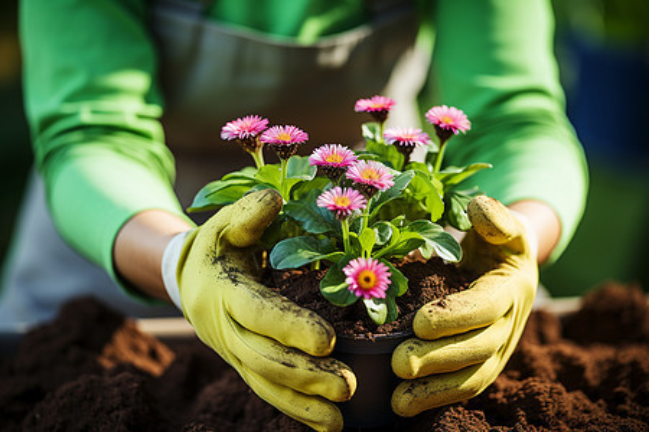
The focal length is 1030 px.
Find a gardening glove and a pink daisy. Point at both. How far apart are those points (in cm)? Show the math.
Gardening glove: pixel (470, 317), depth ≈ 79.1 cm
Pink daisy: pixel (367, 277), depth ≈ 75.7 cm
Offset across the image ≈ 8.7 cm
Depth offset = 79.1 − 75.7 = 3.4 cm
Straight-line distance = √(offset across the image² + depth offset²) = √(8.7² + 3.4²) = 9.3 cm
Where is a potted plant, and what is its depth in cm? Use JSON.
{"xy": [355, 221], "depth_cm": 81.7}
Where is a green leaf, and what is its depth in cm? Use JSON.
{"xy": [299, 251], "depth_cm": 79.2}
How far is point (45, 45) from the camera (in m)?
1.12
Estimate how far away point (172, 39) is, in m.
1.20
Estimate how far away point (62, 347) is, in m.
1.02
